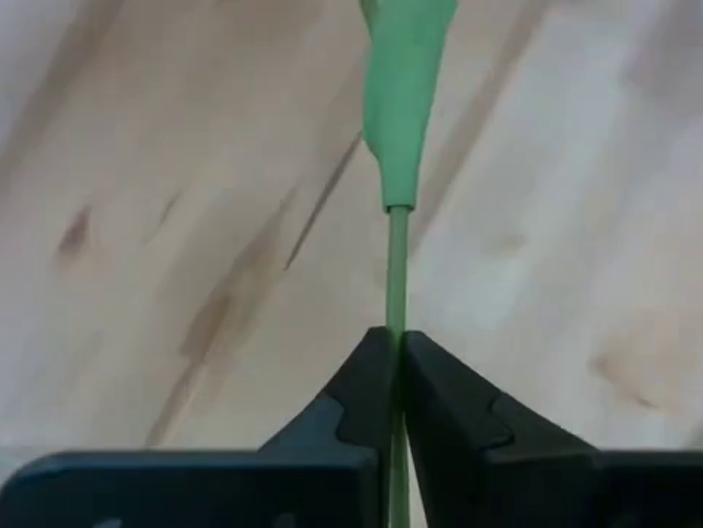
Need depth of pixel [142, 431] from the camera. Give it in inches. Roughly 7.4 in from the viewpoint.
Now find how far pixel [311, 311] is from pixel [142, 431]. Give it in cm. Roughly 8.2 cm in a straight line.
